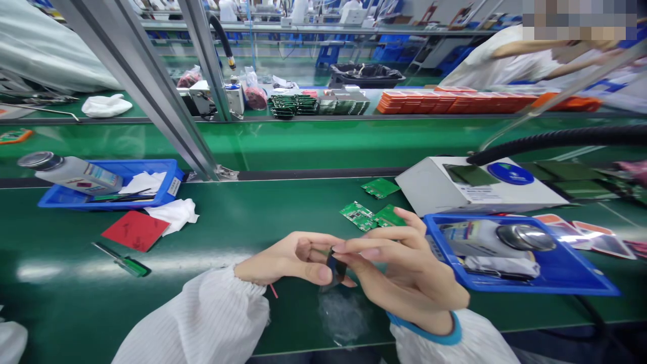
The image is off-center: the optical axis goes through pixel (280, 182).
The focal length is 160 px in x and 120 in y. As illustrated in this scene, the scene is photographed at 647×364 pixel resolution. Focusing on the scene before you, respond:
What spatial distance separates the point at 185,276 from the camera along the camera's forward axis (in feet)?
0.865

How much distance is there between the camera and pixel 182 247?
0.957 feet

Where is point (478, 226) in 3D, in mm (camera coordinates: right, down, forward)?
(298, 88, 243)

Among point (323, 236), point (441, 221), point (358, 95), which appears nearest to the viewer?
point (323, 236)

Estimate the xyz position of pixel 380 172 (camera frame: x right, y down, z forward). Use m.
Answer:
(0.267, -0.034, 0.423)

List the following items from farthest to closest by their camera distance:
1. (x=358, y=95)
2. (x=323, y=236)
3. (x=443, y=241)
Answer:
(x=358, y=95), (x=443, y=241), (x=323, y=236)

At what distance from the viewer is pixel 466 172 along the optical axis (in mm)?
286

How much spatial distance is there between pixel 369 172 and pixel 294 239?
33.4 cm

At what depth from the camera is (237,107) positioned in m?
0.579

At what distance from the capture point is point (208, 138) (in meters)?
0.703

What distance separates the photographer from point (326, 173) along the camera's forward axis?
420 millimetres

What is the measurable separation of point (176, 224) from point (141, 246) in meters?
0.071

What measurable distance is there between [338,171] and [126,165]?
508 mm

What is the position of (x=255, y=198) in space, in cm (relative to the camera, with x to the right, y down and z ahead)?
(-5.2, 4.7, 35.9)

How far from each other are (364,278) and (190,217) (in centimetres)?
30.1

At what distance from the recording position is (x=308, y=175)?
407 mm

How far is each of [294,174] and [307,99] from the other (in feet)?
1.478

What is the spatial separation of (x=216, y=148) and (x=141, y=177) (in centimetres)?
41.9

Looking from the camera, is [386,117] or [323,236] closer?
[323,236]

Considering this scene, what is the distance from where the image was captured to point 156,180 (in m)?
0.370

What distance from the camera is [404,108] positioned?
619 mm

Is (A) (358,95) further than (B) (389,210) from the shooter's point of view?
Yes
